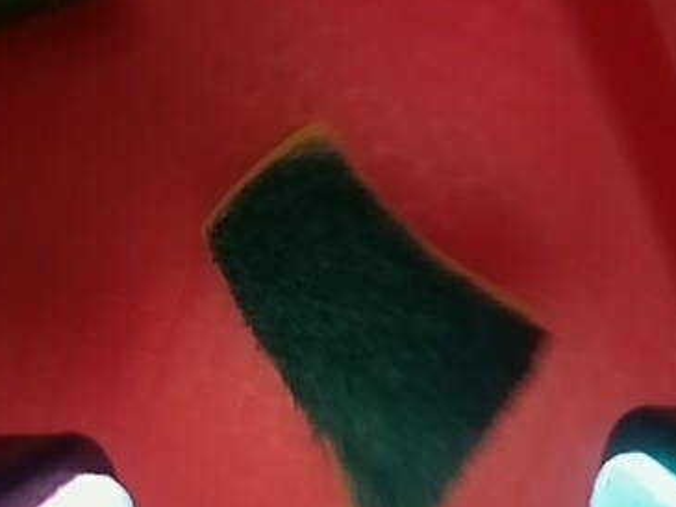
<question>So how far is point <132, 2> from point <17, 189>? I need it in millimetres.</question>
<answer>45mm</answer>
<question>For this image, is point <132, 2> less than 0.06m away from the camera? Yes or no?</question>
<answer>no</answer>
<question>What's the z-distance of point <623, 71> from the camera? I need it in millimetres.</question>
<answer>135mm</answer>
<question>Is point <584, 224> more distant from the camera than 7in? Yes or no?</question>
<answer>no</answer>
